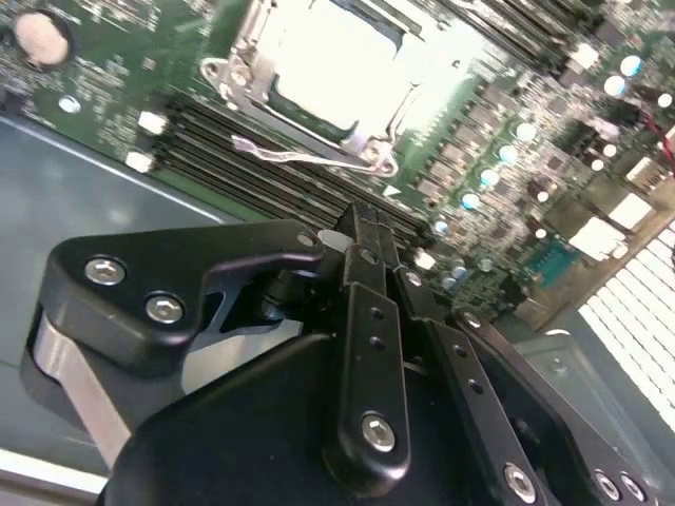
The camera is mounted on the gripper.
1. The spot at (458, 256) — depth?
Roughly 24.0 cm from the viewpoint.
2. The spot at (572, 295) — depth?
Roughly 22.0 cm from the viewpoint.
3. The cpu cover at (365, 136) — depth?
Roughly 19.7 cm from the viewpoint.
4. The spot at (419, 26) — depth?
Roughly 17.7 cm from the viewpoint.
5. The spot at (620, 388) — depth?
Roughly 17.8 cm from the viewpoint.
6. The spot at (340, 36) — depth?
Roughly 17.3 cm from the viewpoint.
